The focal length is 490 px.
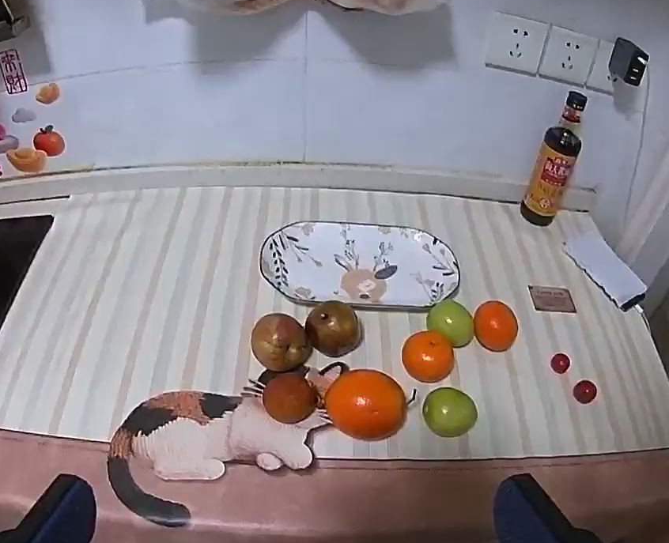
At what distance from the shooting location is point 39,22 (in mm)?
560

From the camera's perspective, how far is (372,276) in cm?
67.9

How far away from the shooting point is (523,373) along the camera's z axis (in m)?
0.589

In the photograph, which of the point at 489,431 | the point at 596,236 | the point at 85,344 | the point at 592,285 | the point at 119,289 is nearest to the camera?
the point at 489,431

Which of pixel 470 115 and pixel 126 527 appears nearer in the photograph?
pixel 126 527

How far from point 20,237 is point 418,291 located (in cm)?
65.8

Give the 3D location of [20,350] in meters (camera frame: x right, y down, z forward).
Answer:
(-0.427, 0.097, 0.555)

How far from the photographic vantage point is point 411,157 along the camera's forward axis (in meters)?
0.797

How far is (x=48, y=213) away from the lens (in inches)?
29.66

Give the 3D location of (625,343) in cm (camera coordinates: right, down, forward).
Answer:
(44.4, 9.3, 63.7)

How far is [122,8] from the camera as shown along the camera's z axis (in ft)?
1.880

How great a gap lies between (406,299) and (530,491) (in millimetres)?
555

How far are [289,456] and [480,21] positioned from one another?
0.633 m

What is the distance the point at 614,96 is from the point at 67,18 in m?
0.863

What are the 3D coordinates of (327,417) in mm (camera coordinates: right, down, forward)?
(-6, 164, 528)

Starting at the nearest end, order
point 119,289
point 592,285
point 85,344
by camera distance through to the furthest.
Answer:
1. point 85,344
2. point 119,289
3. point 592,285

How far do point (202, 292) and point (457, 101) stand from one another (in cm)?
48.3

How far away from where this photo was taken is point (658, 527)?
0.506 m

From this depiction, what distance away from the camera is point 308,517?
0.447m

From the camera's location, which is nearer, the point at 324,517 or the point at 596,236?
the point at 324,517

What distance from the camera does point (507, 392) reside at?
0.568 metres

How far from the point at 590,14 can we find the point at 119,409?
85.3 cm

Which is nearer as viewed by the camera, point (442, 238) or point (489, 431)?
point (489, 431)
